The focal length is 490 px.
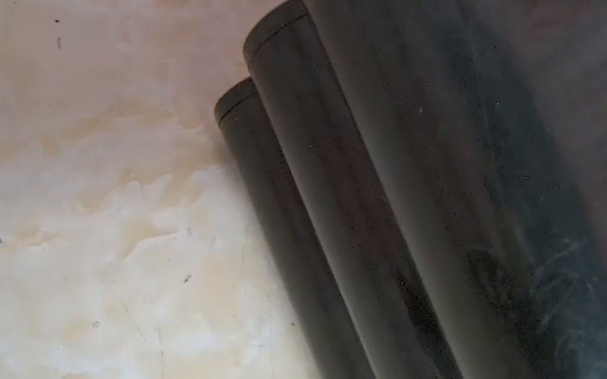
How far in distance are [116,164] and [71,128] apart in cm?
2.5

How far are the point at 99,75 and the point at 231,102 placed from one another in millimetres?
76

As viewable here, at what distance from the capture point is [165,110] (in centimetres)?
29.0

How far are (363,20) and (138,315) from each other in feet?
0.577

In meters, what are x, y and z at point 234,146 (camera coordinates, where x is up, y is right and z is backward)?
(0.020, -0.031, -0.259)

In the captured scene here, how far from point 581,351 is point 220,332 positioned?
18.7 centimetres

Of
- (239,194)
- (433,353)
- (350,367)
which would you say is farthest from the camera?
(239,194)

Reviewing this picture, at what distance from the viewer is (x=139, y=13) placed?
30.3cm

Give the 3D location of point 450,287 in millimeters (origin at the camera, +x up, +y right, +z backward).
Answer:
(-27, 43, -138)

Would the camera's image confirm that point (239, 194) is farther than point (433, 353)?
Yes

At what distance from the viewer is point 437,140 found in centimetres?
13.5

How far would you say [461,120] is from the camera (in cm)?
13.2

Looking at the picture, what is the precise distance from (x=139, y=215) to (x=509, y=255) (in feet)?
0.644

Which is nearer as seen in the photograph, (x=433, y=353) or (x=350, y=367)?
(x=433, y=353)

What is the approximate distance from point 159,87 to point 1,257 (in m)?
0.105

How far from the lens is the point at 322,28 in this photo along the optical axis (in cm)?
16.3

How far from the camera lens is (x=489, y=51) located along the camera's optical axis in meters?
0.133

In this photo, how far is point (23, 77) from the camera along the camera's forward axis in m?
0.272

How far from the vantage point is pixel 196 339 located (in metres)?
0.260

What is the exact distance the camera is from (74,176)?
0.266 metres

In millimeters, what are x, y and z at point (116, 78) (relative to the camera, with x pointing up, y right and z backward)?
(54, -93, -287)

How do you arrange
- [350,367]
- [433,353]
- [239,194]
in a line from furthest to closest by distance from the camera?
[239,194], [350,367], [433,353]
